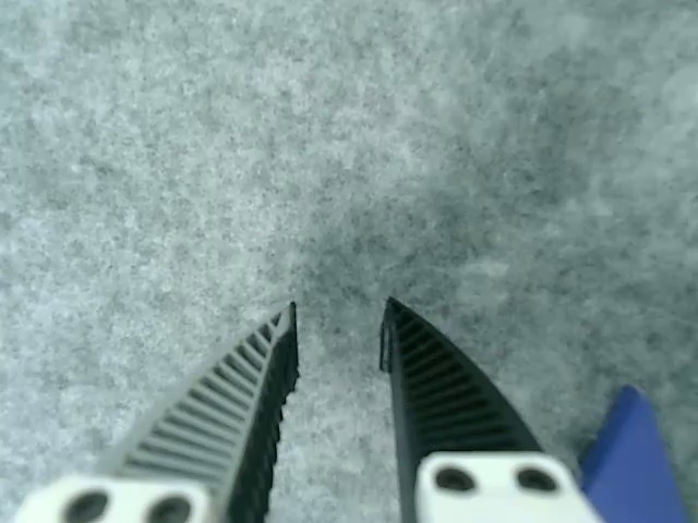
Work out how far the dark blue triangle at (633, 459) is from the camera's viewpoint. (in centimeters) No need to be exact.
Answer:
I'd estimate 12 cm.
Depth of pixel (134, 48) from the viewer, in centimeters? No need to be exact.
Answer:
Pixel (134, 48) sits about 12 cm away.
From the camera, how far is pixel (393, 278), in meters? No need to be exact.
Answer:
0.13 m from the camera.
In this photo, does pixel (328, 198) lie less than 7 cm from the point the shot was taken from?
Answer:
No.
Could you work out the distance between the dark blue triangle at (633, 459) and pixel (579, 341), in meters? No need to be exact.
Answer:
Estimated: 0.03 m.
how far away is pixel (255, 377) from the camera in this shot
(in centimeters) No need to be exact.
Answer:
Estimated at 10 cm.
